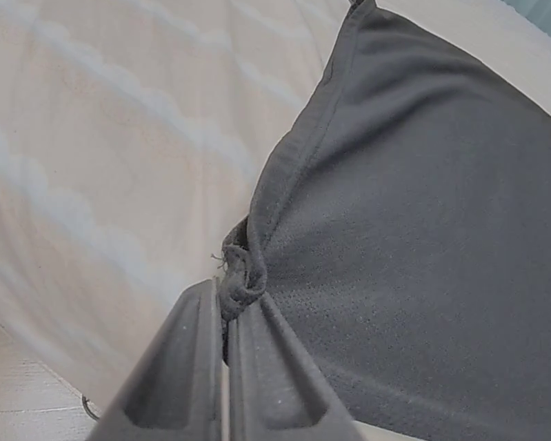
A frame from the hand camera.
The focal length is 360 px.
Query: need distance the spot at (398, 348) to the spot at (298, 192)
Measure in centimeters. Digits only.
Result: 8.4
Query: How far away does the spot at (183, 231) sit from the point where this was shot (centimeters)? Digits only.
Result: 16.3
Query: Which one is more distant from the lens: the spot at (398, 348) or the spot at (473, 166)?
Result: spot at (473, 166)
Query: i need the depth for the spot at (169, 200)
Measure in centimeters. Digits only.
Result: 16.6
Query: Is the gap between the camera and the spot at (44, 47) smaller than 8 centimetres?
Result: No
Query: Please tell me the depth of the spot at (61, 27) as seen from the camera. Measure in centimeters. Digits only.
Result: 17.8
